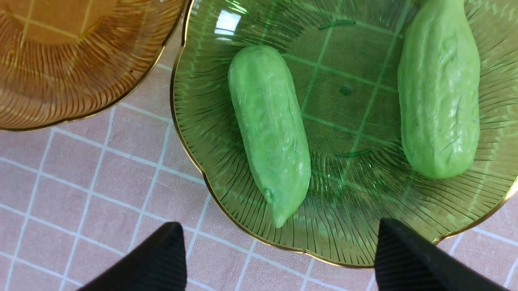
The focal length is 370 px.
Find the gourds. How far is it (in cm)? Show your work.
Location: (269, 129)
Endpoints: (250, 46), (294, 211)
Span in the image = sqrt((294 - 250)^2 + (211 - 46)^2) = 171 px
True span ≈ 11.9 cm
Depth = focal length * true span / span in the image = 370 * 11.9 / 171 = 25.7 cm
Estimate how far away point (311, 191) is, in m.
0.290
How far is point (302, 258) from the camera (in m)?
0.296
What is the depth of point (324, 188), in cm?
29.0
